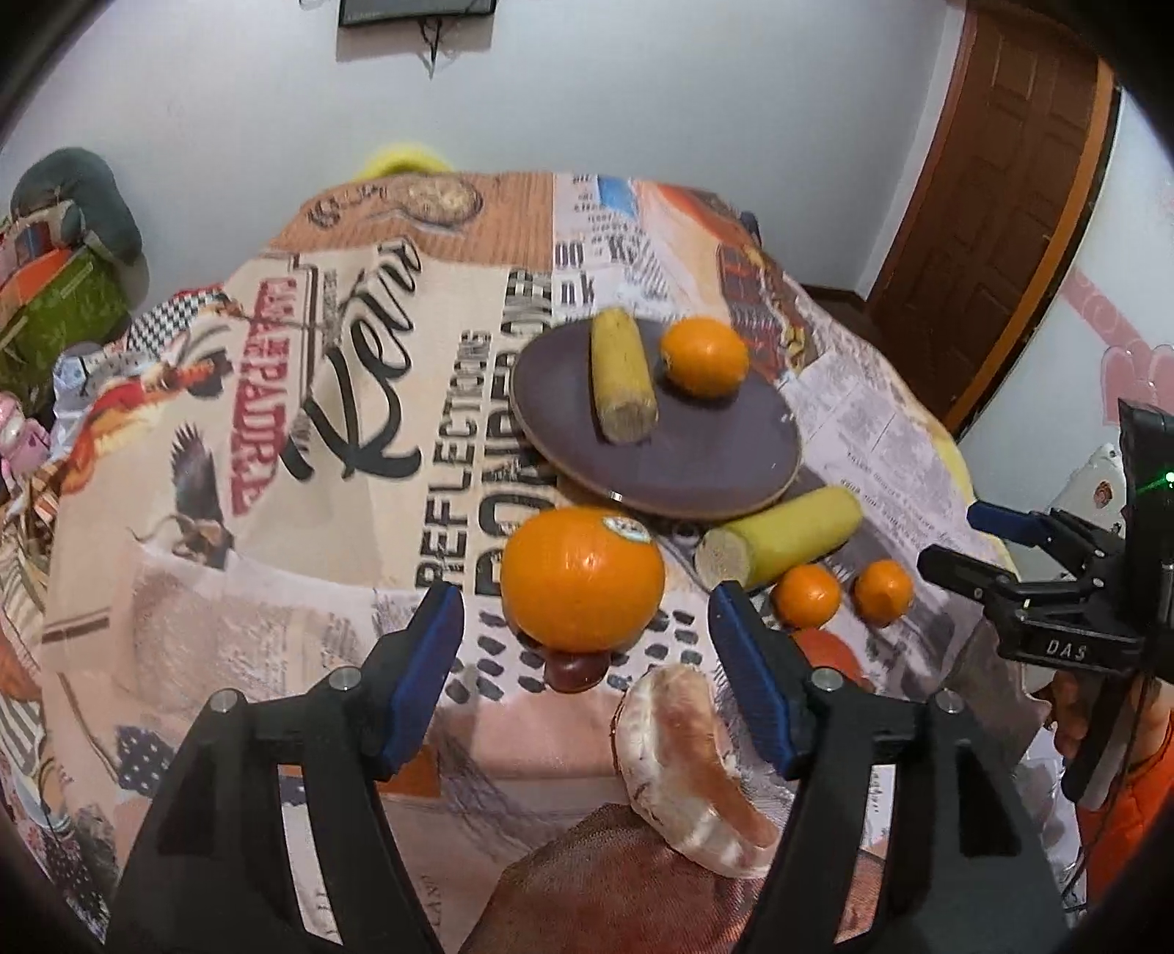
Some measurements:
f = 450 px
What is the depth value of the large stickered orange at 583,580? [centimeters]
15.7 cm
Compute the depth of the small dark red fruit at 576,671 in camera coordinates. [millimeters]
170 mm
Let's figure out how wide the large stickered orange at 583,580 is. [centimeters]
6.3 cm
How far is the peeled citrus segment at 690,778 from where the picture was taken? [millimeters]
133 mm
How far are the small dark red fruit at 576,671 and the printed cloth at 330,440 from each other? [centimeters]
18.5 cm
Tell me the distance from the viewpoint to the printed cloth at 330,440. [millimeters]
231 mm
